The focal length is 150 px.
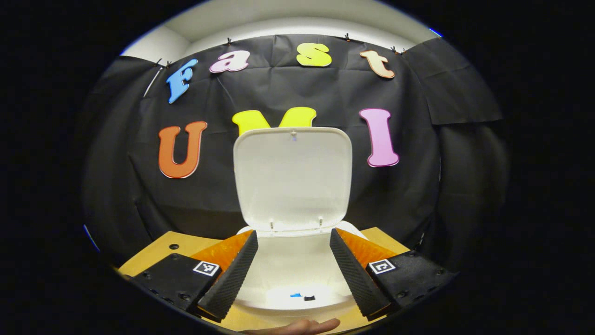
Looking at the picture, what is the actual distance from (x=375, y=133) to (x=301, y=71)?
0.424m

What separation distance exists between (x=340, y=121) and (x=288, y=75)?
1.011ft

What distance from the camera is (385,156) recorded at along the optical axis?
0.530 m

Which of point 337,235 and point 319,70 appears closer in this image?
point 337,235

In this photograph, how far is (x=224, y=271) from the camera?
0.066m

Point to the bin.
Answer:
[297,274]

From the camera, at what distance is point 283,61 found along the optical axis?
1.589ft

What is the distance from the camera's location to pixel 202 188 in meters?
0.476

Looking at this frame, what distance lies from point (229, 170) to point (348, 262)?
48.6 centimetres

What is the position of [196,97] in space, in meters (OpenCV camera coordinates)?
(-0.451, -0.379, 0.483)

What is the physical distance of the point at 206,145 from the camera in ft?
1.581

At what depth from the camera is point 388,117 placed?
0.508 meters

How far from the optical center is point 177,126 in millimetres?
477

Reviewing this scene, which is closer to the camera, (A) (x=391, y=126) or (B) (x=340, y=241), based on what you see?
(B) (x=340, y=241)

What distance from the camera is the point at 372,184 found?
55.0cm

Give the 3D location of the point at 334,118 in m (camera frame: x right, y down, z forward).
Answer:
(0.154, -0.233, 0.546)

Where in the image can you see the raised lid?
(293,179)

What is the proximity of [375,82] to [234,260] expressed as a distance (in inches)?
31.47
